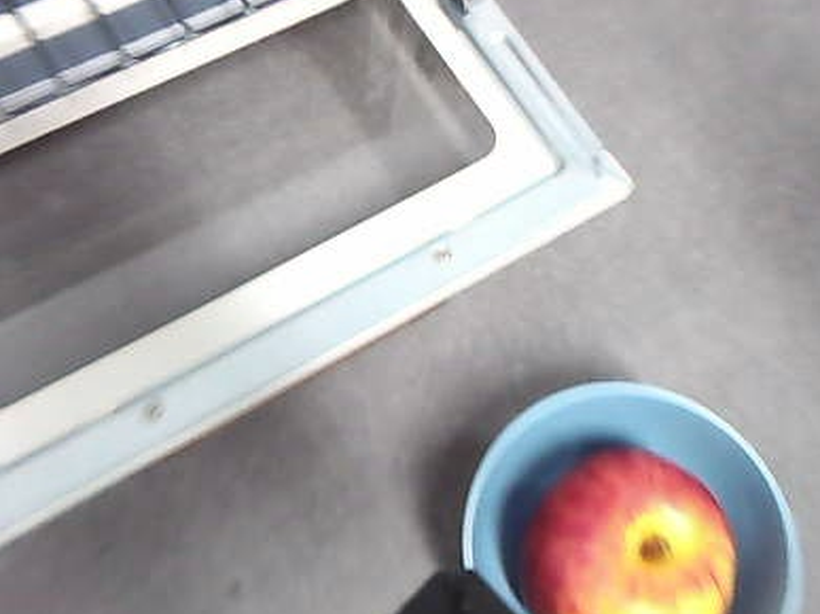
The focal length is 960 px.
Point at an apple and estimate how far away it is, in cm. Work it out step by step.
Location: (630, 549)
Endpoints: (537, 515), (727, 609)
Apparent size = √((727 − 537)² + (609 − 515)²) = 212 px
Physical size ≈ 7.2 cm
Distance = focal length × physical size ÷ apparent size = 960 × 7.2 ÷ 212 = 32.6 cm
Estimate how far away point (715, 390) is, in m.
0.416
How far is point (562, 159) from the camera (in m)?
0.384
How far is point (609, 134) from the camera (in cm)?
44.4
